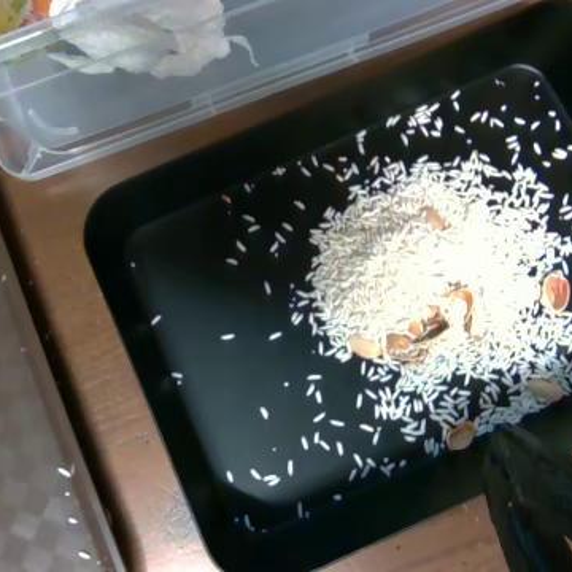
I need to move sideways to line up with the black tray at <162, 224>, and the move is 3 cm to the left.
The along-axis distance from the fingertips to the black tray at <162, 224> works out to 19 cm.
